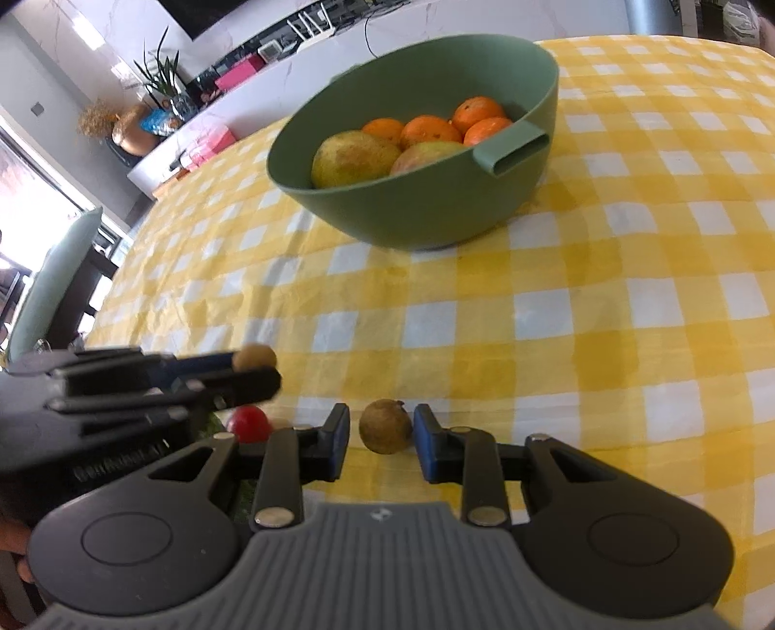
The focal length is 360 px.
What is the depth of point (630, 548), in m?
0.042
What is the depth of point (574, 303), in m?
0.166
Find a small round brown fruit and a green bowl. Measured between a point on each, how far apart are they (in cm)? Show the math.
Small round brown fruit: at (386, 425), depth ≈ 13.9 cm
Green bowl: at (440, 204), depth ≈ 16.2 cm
Gap in the image plane ≈ 9.9 cm
Depth gap = 16.2 - 13.9 = 2.3 cm
Straight-line distance = √(gap in the image plane² + depth gap²) = √(9.9² + 2.3²) = 10.2 cm
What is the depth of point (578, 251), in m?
0.178
